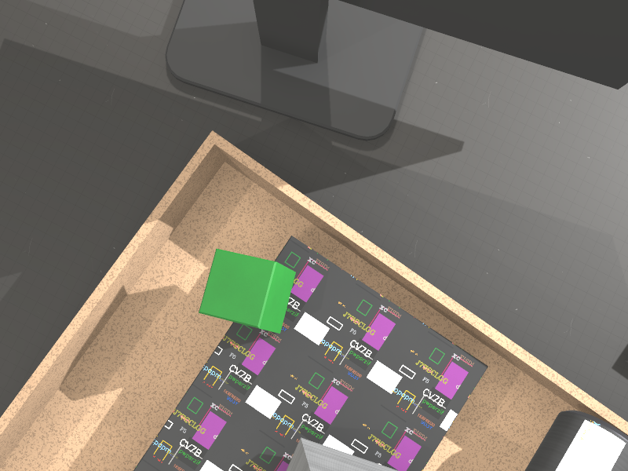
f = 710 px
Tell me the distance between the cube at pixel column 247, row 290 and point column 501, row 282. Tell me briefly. That's roughly 24.5 centimetres.
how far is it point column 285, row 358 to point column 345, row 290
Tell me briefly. 7.4 centimetres
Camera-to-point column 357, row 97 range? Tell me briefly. 64.9 centimetres, roughly.
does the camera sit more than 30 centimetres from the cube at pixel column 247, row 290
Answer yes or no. yes
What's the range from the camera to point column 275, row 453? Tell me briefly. It's roughly 57.0 centimetres from the lens.
